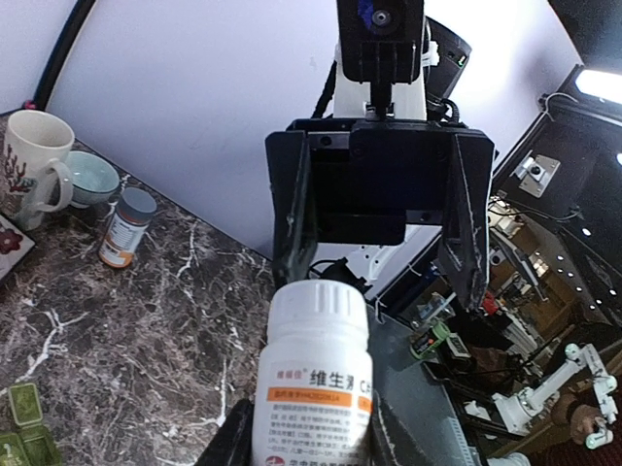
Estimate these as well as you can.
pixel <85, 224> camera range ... 43.4 centimeters
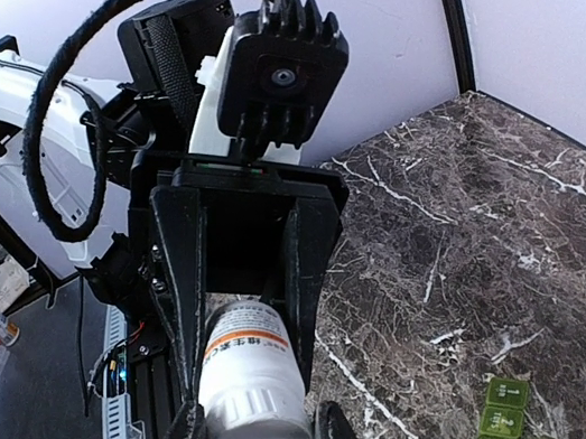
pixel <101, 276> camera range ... 46.5 centimeters
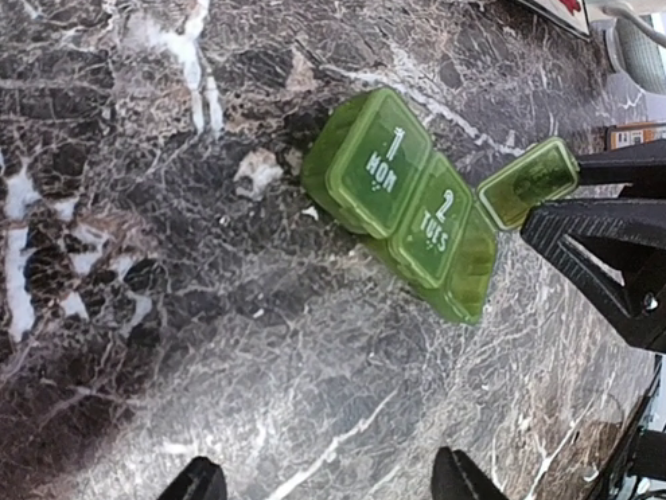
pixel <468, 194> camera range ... 15.9 centimeters
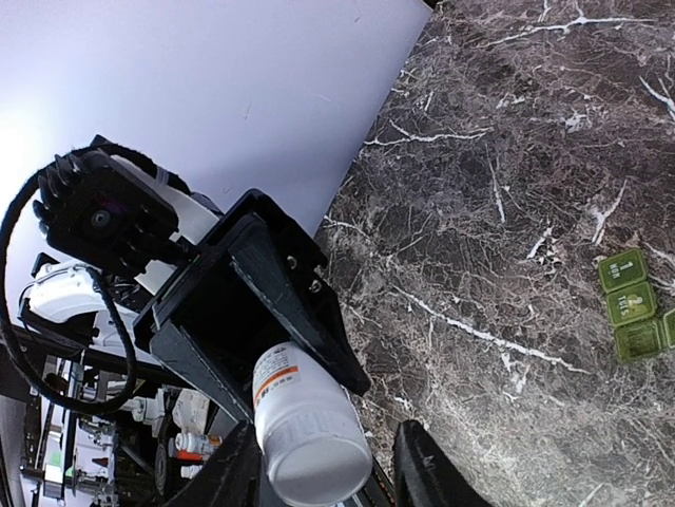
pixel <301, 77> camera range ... 61.8 centimeters
